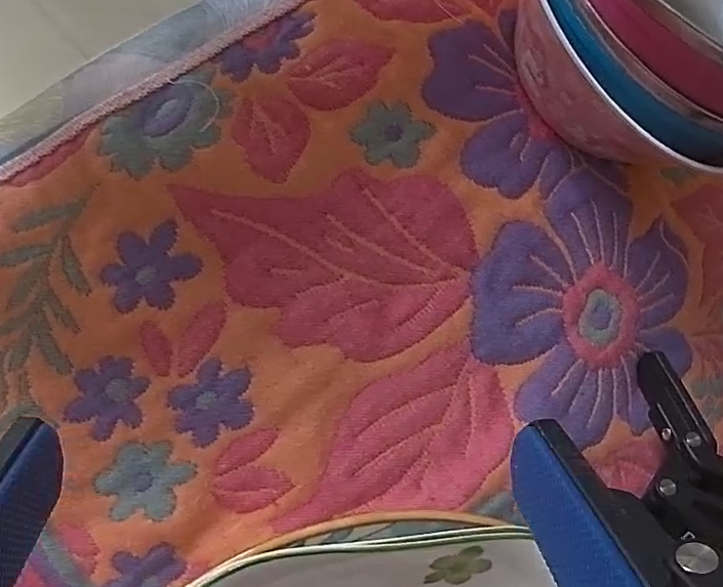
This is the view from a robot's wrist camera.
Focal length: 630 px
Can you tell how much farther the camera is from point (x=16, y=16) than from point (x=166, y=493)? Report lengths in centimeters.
approx. 5.1 centimeters
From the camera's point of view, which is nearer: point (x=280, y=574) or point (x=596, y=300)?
point (x=280, y=574)
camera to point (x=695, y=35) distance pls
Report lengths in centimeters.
approx. 15.7 centimeters
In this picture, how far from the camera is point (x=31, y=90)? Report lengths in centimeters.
approx. 27.5 centimeters
